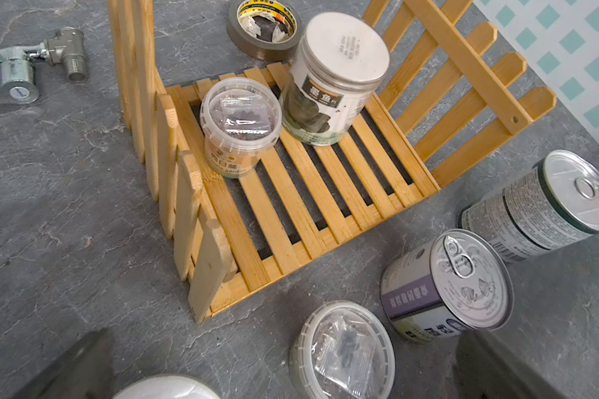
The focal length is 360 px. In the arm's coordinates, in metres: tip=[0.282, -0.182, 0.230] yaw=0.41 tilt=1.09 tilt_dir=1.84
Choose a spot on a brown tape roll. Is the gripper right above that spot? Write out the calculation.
Brown tape roll: pixel (266, 27)
Going straight down, the gripper lands at: (208, 391)
Error right in the picture ≈ 0.034 m
Error up in the picture ≈ 0.387 m
Picture right, in the arm's axes = (cos(yaw), sin(yaw)) = (cos(0.41), sin(0.41)) = (0.917, 0.399)
Picture up, in the arm's axes = (-sin(yaw), cos(yaw)) = (-0.399, 0.917)
Move = error right × picture right + error up × picture up = 0.034 × (0.917, 0.399) + 0.387 × (-0.399, 0.917) = (-0.123, 0.368) m
Target = tip + move = (0.282, -0.182) + (-0.123, 0.368) = (0.159, 0.186) m
Length of the move = √((-0.123)² + 0.368²) = 0.388 m
Lined up (within 0.02 m)? 0.388 ≥ 0.02, so no
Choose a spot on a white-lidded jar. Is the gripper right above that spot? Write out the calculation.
White-lidded jar: pixel (337, 79)
Going straight down, the gripper lands at: (208, 391)
Error right in the picture ≈ 0.077 m
Error up in the picture ≈ 0.209 m
Picture right, in the arm's axes = (cos(yaw), sin(yaw)) = (cos(0.41), sin(0.41)) = (0.917, 0.399)
Picture up, in the arm's axes = (-sin(yaw), cos(yaw)) = (-0.399, 0.917)
Move = error right × picture right + error up × picture up = 0.077 × (0.917, 0.399) + 0.209 × (-0.399, 0.917) = (-0.013, 0.222) m
Target = tip + move = (0.282, -0.182) + (-0.013, 0.222) = (0.269, 0.040) m
Length of the move = √((-0.013)² + 0.222²) = 0.222 m
Lined up (within 0.02 m)? 0.222 ≥ 0.02, so no
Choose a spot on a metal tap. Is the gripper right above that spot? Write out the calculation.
Metal tap: pixel (18, 74)
Going straight down, the gripper lands at: (208, 391)
Error right in the picture ≈ -0.198 m
Error up in the picture ≈ 0.226 m
Picture right, in the arm's axes = (cos(yaw), sin(yaw)) = (cos(0.41), sin(0.41)) = (0.917, 0.399)
Picture up, in the arm's axes = (-sin(yaw), cos(yaw)) = (-0.399, 0.917)
Move = error right × picture right + error up × picture up = -0.198 × (0.917, 0.399) + 0.226 × (-0.399, 0.917) = (-0.272, 0.128) m
Target = tip + move = (0.282, -0.182) + (-0.272, 0.128) = (0.010, -0.054) m
Length of the move = √((-0.272)² + 0.128²) = 0.301 m
Lined up (within 0.02 m)? 0.301 ≥ 0.02, so no
